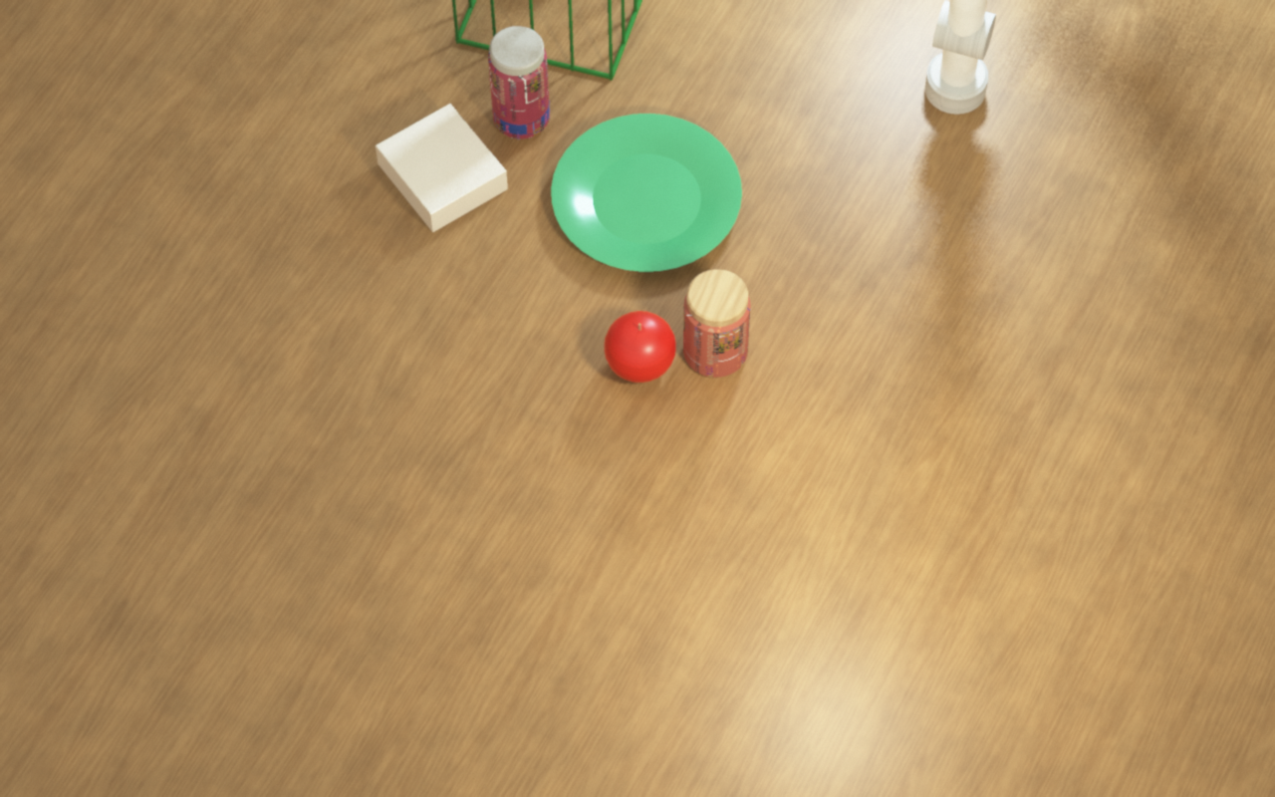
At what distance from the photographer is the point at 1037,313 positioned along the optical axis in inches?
122.03

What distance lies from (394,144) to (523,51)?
181 mm

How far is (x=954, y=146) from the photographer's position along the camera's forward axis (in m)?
3.209

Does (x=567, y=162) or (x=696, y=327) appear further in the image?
(x=567, y=162)

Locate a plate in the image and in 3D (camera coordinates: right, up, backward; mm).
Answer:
(646, 192), at (10, 226, -3176)

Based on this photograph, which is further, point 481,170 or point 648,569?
point 481,170

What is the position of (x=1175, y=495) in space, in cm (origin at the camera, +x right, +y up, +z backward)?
(55.7, -10.0, -298.7)

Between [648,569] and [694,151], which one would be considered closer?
[648,569]

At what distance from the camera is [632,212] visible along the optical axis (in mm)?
3163

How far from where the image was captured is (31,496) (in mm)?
2994

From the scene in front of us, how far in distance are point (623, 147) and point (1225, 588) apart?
81.8 cm

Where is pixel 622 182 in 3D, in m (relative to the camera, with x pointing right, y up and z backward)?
(-0.017, 0.238, -3.183)

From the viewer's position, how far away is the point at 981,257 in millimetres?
3136

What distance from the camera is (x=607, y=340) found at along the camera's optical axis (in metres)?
3.026

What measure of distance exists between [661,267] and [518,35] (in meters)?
0.296

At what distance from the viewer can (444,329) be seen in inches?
121.80

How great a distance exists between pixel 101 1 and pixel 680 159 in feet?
2.303

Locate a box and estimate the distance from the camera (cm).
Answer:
(441, 167), 315.5 cm

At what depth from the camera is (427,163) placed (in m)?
3.157
